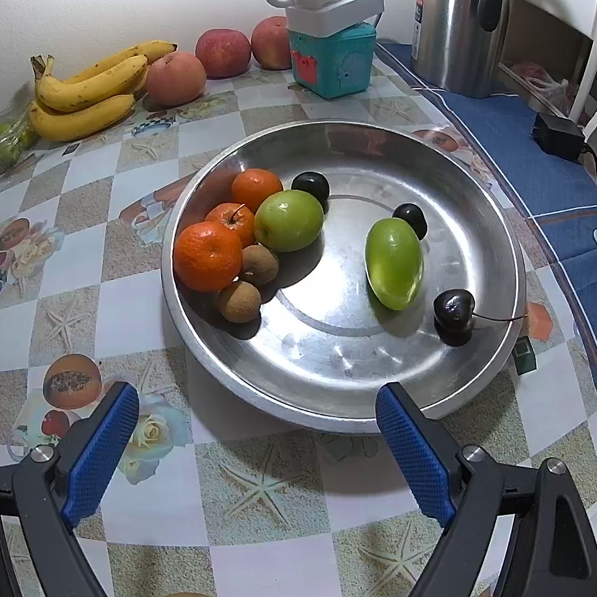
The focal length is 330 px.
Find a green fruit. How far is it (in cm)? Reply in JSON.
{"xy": [287, 223], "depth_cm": 19.2}
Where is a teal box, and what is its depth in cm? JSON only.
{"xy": [332, 66], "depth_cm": 27.3}
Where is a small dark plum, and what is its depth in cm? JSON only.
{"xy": [410, 211], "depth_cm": 19.8}
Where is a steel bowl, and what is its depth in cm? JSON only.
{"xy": [314, 359], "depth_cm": 18.7}
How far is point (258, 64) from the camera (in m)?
0.384
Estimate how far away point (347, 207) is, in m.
0.236
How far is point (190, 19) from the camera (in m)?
0.345
